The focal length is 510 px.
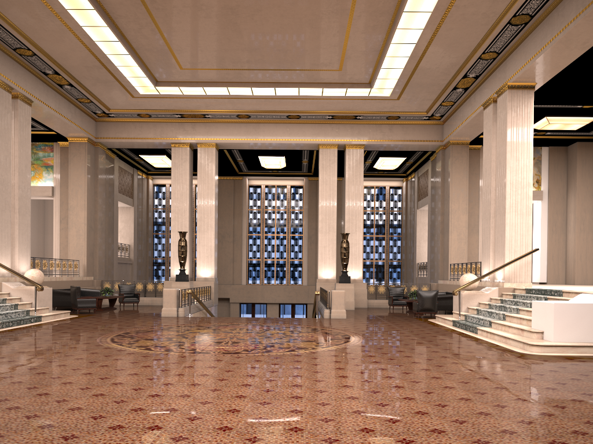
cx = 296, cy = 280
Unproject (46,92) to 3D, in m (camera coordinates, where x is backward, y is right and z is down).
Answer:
(-15.89, -7.80, -5.85)

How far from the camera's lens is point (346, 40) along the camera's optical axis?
44.0ft

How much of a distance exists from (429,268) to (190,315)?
11.5 meters

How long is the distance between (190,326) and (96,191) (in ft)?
34.8

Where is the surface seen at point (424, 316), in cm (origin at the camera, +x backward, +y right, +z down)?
(-1575, 396, 112)

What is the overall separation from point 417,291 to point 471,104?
650 centimetres

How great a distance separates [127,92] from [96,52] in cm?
309

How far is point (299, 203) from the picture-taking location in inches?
1074

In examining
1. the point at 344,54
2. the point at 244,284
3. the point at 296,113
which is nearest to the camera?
the point at 344,54

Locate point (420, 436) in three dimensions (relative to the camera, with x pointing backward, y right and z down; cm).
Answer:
(-394, 96, 121)

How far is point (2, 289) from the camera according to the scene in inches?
533

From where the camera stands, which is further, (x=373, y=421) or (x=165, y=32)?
(x=165, y=32)

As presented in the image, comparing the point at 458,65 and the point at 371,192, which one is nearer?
the point at 458,65

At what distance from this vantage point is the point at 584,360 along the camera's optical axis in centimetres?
767

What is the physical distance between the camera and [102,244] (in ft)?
66.9

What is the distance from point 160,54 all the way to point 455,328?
35.9 feet

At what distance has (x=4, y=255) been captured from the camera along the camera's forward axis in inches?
549

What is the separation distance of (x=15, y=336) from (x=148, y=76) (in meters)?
9.52

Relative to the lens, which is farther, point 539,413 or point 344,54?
point 344,54

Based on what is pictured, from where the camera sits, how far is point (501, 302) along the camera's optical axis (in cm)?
1272

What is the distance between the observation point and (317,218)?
26.6 m

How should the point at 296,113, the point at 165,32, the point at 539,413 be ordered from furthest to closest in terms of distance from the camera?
the point at 296,113
the point at 165,32
the point at 539,413

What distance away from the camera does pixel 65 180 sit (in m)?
20.0
